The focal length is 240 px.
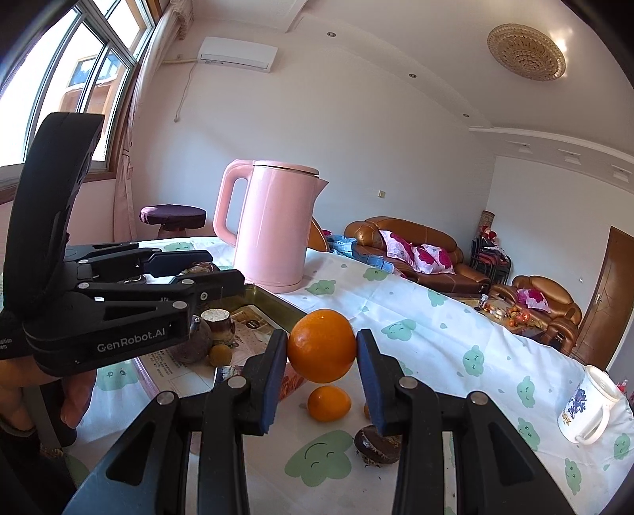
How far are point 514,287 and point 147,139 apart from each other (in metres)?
4.953

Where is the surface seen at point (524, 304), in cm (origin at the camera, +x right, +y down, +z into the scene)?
(262.8, 39.8, 229.2)

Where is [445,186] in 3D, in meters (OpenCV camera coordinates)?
(1.917, -1.329, 3.210)

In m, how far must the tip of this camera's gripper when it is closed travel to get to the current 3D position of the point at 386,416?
0.070

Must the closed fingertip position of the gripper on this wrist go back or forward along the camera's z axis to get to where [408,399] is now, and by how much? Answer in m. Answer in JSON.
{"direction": "back", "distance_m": 0.063}

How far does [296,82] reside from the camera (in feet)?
6.573

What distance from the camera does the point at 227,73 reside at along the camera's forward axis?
171.3 cm

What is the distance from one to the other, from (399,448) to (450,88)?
11.940 feet

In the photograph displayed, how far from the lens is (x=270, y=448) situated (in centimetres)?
15.6

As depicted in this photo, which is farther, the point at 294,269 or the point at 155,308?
the point at 294,269

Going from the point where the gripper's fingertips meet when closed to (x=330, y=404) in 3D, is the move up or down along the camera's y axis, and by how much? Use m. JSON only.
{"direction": "down", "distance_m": 0.077}

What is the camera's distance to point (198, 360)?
213mm

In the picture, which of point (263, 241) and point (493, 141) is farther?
point (493, 141)

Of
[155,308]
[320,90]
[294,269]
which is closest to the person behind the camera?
[155,308]

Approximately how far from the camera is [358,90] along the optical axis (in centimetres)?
225.5

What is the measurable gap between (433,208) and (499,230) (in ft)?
5.227

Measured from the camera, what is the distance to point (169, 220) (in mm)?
1651

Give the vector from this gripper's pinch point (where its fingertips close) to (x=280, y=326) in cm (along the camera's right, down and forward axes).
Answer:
(-5.5, 3.7, 19.7)

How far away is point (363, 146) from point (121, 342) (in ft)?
9.781

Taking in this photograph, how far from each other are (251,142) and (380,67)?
1938 mm

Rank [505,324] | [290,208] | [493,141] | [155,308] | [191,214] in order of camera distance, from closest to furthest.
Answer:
[155,308] < [290,208] < [505,324] < [191,214] < [493,141]

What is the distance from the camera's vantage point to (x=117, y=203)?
1.528 m

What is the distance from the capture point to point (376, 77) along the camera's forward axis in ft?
7.348

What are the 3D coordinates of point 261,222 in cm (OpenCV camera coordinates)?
(-10.0, -8.7, 40.5)

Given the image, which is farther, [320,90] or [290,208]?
[320,90]

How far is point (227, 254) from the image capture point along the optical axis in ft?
1.716

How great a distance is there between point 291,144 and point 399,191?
1.526m
